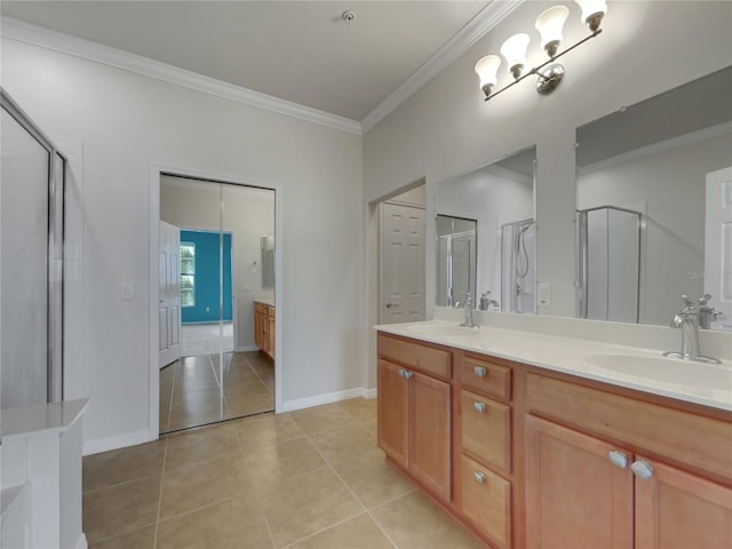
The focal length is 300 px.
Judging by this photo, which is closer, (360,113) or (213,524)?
(213,524)

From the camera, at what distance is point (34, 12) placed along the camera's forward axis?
182 centimetres

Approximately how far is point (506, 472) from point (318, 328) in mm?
2070

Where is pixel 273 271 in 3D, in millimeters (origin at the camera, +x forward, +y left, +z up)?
(2781, 845, 26)

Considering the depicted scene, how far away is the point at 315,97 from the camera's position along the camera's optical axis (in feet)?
8.86

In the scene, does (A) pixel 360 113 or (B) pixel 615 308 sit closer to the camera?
(B) pixel 615 308

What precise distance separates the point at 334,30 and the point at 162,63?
1.35 meters

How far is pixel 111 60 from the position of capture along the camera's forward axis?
7.04 ft

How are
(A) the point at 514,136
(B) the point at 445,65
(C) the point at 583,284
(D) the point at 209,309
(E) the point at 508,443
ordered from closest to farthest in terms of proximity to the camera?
(E) the point at 508,443, (C) the point at 583,284, (A) the point at 514,136, (B) the point at 445,65, (D) the point at 209,309

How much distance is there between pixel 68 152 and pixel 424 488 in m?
3.06

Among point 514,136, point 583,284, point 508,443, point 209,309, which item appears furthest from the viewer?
point 209,309

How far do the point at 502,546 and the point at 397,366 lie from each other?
0.88 m

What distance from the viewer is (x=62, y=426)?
3.14ft

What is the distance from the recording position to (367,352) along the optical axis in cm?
318

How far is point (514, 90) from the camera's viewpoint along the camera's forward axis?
1.74 m

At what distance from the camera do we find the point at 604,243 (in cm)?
136

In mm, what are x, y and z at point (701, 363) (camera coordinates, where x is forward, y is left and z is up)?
(1012, -1121, -296)

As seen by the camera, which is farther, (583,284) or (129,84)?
(129,84)

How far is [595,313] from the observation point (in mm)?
1384

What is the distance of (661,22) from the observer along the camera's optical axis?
119cm

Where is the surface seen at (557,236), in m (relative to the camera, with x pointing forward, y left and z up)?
(1.53, -0.97, 0.19)

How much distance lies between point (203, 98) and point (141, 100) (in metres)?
0.43

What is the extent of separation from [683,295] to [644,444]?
26.0 inches
